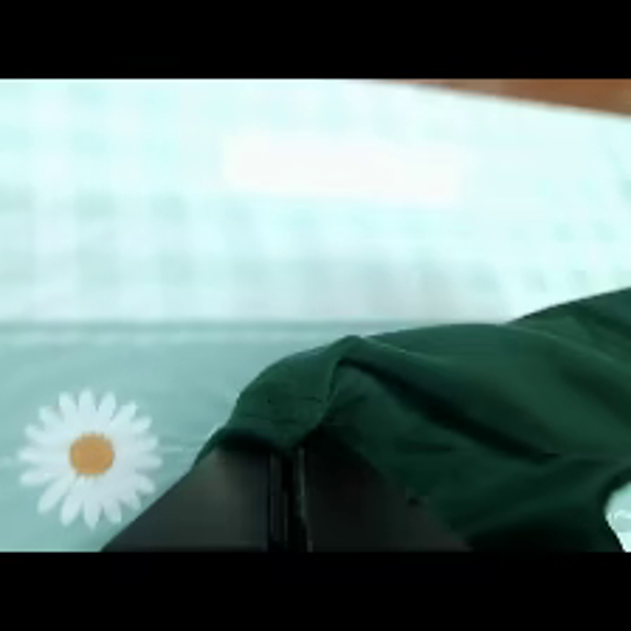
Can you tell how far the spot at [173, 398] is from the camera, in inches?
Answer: 24.4
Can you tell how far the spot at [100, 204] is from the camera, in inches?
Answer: 26.7
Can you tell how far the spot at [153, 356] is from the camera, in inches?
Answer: 24.8
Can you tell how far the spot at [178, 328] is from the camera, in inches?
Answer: 25.7
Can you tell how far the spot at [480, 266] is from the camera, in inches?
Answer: 32.8
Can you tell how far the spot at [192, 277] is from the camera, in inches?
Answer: 26.8
